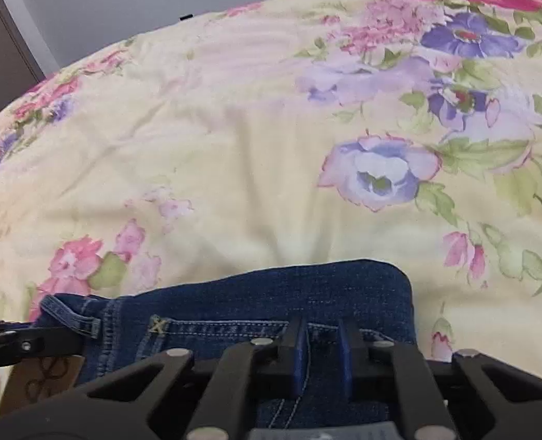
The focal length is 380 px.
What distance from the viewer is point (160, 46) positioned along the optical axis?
2.130 feet

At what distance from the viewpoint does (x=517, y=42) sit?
0.301m

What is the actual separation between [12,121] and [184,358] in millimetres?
921

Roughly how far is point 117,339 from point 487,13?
1.573 ft

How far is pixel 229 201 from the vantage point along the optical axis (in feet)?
0.921

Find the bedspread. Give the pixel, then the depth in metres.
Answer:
(276, 145), 0.301 metres

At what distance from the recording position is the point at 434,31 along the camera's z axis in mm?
354

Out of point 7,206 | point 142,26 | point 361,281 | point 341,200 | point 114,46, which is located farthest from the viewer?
point 142,26

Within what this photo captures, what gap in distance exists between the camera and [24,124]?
0.665m

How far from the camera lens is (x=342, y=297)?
15.3cm

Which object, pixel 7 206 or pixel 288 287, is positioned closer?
pixel 288 287

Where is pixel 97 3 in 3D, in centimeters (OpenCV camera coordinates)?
(-113.9, -135.3, 199.1)

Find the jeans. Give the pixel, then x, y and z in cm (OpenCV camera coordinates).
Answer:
(276, 294), at (0.2, 3.2, 16.2)

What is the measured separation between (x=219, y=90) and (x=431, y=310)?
0.339m

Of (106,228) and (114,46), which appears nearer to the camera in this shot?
(106,228)

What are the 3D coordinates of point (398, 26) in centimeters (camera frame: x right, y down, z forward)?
(13.9, -22.6, 39.0)

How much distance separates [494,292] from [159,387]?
0.168 metres

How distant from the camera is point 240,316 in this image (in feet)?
0.533

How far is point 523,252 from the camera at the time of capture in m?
0.177
